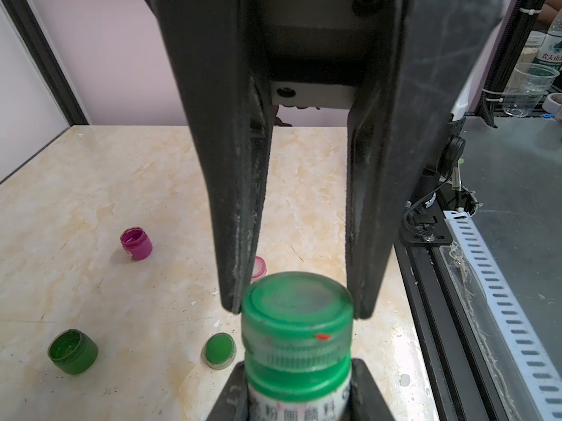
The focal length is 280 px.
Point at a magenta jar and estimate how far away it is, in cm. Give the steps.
Location: (135, 239)
Endpoints: (128, 229), (144, 258)
Apparent size = sqrt((144 - 128)^2 + (258 - 229)^2) = 33 px
Actual size ≈ 4.4 cm
Depth = focal length * actual size / apparent size = 280 * 4.4 / 33 = 37.3 cm
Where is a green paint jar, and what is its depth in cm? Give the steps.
Location: (298, 306)
Endpoints: (244, 363), (350, 367)
Apparent size = sqrt((350 - 244)^2 + (367 - 363)^2) = 106 px
Actual size ≈ 3.0 cm
Depth = focal length * actual size / apparent size = 280 * 3.0 / 106 = 7.9 cm
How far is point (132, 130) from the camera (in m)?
0.69
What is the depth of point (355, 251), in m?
0.09
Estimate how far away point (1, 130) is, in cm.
57.3
